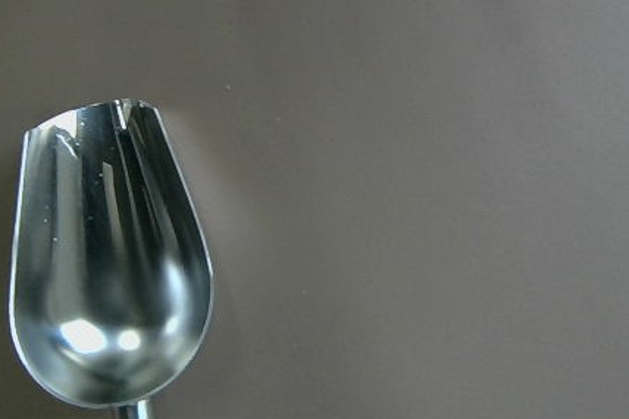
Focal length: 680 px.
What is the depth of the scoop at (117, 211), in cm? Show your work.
True size ≈ 14.9 cm
Edge pixels: (102, 405), (126, 100)
Size in pixels = sqrt((126 - 102)^2 + (405 - 100)^2) = 306 px
Distance from the camera = focal length * true size / size in pixels = 680 * 14.9 / 306 = 33.1 cm
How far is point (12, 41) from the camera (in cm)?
36.8
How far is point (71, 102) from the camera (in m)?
0.364
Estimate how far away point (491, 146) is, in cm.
35.2
